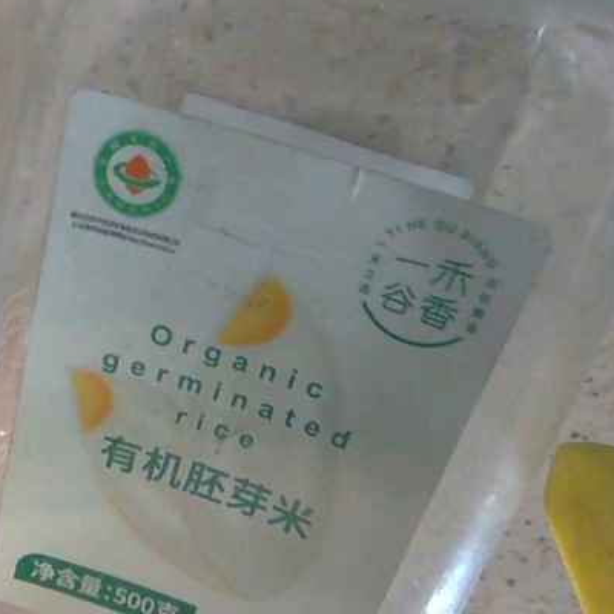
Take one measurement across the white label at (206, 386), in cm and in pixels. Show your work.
Actual size ≈ 6.2 cm
Edge pixels: (30, 343), (453, 447)
Apparent size = √((453 − 30)² + (447 − 343)²) = 436 px
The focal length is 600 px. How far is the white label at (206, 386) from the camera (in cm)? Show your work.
Depth = focal length × actual size / apparent size = 600 × 6.2 / 436 = 8.5 cm
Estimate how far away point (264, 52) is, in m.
0.121
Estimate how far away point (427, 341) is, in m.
0.078
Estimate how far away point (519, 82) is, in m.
0.113
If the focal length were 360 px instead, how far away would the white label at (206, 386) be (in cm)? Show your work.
Depth = focal length × actual size / apparent size = 360 × 6.2 / 436 = 5.1 cm
